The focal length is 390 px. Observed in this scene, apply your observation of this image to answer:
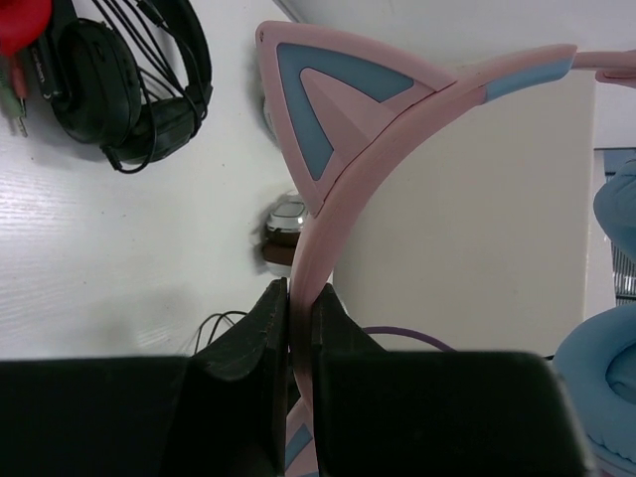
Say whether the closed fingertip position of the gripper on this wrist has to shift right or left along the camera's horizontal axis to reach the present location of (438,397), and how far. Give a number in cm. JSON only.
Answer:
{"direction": "right", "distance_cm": 1.6}

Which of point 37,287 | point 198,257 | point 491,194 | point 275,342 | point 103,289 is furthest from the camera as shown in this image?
point 491,194

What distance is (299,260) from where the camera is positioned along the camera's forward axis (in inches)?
4.87

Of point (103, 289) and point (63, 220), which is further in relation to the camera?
point (103, 289)

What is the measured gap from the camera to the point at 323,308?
10.8cm

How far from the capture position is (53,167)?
1.010ft

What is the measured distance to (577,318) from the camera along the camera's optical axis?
0.84 metres

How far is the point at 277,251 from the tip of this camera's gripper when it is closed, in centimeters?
45.5

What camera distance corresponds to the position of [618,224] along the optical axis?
0.14 metres

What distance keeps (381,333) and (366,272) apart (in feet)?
0.54

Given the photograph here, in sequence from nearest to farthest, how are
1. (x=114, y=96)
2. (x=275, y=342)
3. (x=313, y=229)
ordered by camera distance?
(x=275, y=342), (x=313, y=229), (x=114, y=96)

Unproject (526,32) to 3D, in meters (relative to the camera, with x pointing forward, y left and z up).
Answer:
(0.775, -0.411, 0.415)

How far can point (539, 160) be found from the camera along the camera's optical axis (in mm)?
890

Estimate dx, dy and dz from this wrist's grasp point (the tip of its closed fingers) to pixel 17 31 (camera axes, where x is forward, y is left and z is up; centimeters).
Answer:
(8.1, 17.4, 14.2)

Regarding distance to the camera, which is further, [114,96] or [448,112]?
[114,96]

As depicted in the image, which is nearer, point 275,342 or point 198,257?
point 275,342

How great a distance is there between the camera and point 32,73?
282mm

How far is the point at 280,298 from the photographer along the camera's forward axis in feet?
0.39

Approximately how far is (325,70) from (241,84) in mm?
485

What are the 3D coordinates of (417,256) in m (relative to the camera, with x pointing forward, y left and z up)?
(0.999, -0.246, -0.046)

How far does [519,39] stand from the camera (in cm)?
80.1

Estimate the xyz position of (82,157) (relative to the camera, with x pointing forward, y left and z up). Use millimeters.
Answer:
(332, 205, 70)

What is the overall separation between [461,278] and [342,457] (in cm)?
99.2

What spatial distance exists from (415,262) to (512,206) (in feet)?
0.87

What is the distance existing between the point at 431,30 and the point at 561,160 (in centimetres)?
41.0

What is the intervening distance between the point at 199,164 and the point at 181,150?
3.4 cm

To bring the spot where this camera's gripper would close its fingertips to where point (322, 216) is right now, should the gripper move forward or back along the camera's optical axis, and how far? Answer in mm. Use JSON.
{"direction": "back", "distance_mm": 31}
